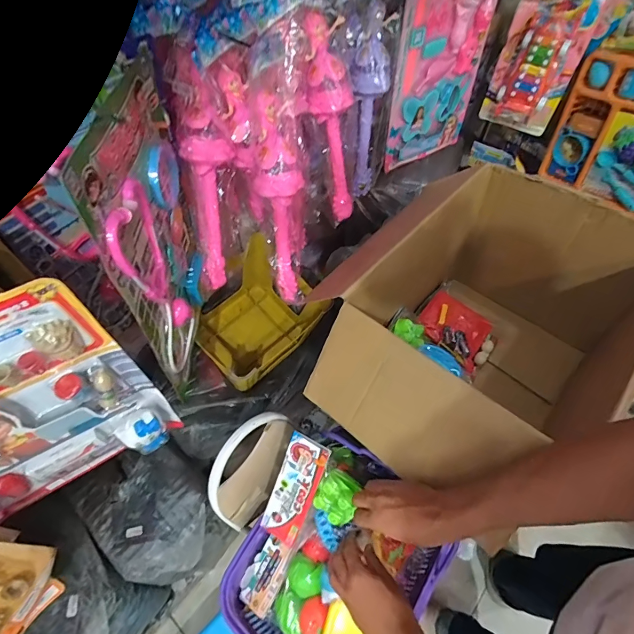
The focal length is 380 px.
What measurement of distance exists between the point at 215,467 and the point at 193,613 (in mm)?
773

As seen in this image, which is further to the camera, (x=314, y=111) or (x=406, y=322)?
(x=406, y=322)

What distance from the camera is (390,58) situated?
71.8 centimetres

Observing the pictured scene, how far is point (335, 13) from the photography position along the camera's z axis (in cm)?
59.7

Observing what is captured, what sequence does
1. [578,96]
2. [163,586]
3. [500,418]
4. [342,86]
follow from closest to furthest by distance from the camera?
[500,418], [342,86], [578,96], [163,586]

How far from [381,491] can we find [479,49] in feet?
3.109

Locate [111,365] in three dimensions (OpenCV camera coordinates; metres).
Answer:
(-0.246, 0.058, 0.460)

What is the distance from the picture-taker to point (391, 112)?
828 millimetres

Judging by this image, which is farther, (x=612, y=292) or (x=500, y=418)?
(x=612, y=292)

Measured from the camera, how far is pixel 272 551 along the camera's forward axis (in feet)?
2.251

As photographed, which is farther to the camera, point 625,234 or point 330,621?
point 625,234

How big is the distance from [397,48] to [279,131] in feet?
1.237

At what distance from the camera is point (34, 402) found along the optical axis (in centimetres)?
43.7

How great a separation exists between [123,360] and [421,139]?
0.818 meters

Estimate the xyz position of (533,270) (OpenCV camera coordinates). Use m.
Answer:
(0.460, -0.098, 0.815)

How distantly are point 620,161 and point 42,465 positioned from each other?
1201 millimetres

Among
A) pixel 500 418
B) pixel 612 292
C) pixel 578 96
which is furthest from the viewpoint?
pixel 578 96

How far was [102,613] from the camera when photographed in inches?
28.69

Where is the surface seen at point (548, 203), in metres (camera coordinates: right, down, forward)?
(0.425, -0.209, 0.705)

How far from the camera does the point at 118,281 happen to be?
16.66 inches

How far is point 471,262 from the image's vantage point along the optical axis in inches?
34.81

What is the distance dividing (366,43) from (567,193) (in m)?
0.439

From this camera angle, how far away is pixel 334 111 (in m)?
0.654
